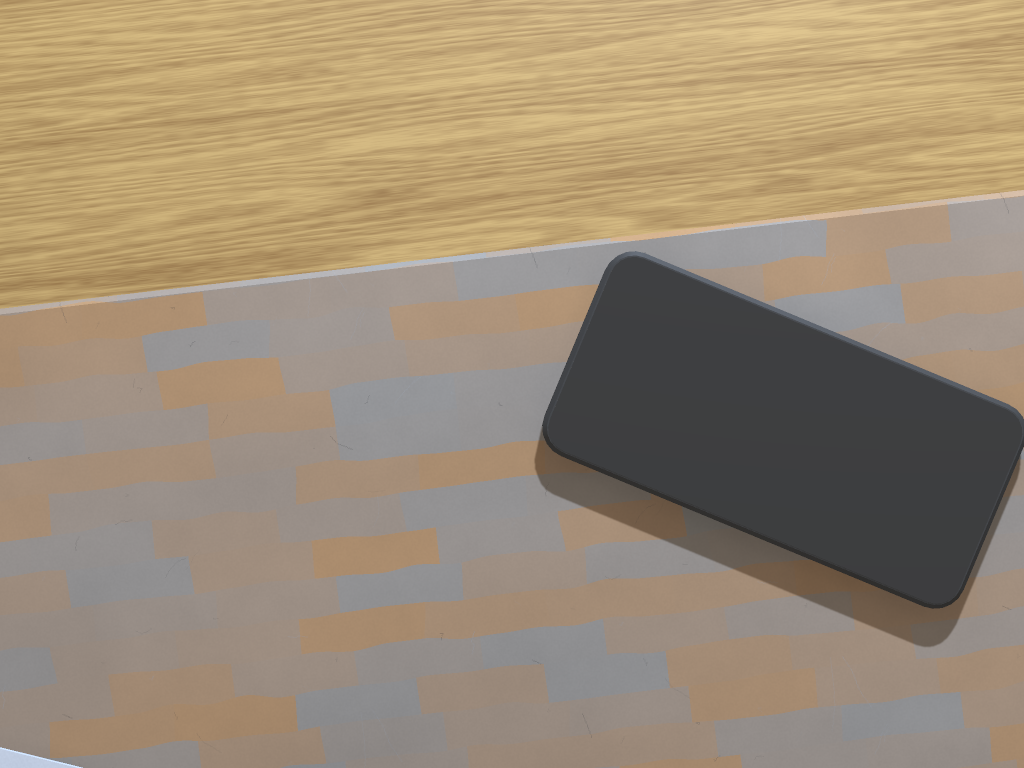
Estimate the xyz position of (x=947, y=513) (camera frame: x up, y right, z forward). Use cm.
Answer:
(-4.4, 14.7, 75.5)

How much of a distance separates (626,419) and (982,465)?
4.78 inches

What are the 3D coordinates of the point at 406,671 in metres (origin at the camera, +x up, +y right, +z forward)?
(-0.098, -0.036, 0.764)

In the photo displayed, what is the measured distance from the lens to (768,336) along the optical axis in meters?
0.754

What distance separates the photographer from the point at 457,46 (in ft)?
5.152

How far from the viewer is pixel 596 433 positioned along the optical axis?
75.4 cm

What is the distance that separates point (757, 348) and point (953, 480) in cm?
8.0

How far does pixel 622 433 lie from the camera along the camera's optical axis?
29.70 inches

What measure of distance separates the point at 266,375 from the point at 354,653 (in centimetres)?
10.0

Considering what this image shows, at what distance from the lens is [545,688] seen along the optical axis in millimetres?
764

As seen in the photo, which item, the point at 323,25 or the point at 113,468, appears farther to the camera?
the point at 323,25

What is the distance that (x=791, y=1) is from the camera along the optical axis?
5.149ft

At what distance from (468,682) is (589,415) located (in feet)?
0.331

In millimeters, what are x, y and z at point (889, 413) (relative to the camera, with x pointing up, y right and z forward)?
(-10, 128, 754)

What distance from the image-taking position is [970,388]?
2.479ft

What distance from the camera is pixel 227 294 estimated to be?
762mm

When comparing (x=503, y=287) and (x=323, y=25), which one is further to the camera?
(x=323, y=25)

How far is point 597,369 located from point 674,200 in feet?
2.730

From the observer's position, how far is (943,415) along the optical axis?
754 mm

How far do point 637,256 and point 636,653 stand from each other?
13.6cm
